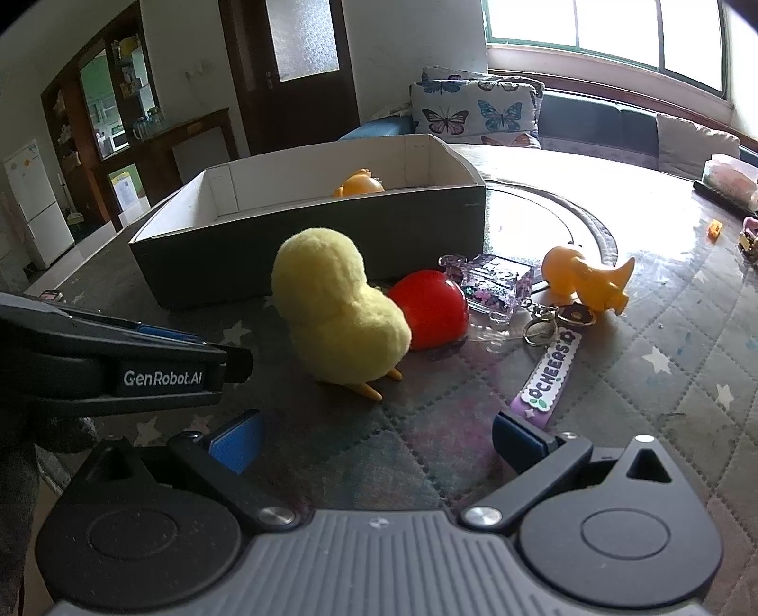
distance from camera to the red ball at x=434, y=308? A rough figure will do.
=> 20 cm
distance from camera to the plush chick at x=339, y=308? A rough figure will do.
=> 16 cm
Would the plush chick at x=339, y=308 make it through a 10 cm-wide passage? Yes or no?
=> yes
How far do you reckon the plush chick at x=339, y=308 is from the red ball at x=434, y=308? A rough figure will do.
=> 7 cm
